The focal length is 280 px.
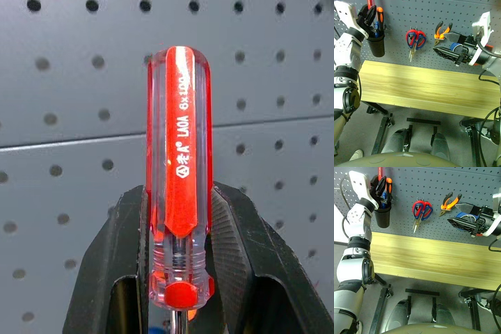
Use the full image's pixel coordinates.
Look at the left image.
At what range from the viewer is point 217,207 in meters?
0.088

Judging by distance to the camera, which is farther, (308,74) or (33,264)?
(308,74)

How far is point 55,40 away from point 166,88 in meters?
0.082

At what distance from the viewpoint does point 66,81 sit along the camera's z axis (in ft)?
0.466

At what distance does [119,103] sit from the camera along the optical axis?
15.1 centimetres

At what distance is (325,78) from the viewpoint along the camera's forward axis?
188 mm

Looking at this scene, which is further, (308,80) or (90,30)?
(308,80)

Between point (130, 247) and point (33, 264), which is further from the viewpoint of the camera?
point (33, 264)

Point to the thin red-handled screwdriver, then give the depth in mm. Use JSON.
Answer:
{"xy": [178, 174], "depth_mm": 89}

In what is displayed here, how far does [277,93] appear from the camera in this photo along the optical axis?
0.179m

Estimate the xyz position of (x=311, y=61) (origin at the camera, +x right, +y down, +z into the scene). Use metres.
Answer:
(0.095, -0.069, 0.184)

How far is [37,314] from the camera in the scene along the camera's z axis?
15.7 centimetres

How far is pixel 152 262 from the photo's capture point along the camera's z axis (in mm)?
93

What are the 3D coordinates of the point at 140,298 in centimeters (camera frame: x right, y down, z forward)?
(-0.6, 2.9, 6.0)

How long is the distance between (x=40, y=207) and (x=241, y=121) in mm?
130

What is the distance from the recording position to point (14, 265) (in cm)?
14.8

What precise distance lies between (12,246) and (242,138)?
150mm

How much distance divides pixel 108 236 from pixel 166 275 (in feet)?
0.100
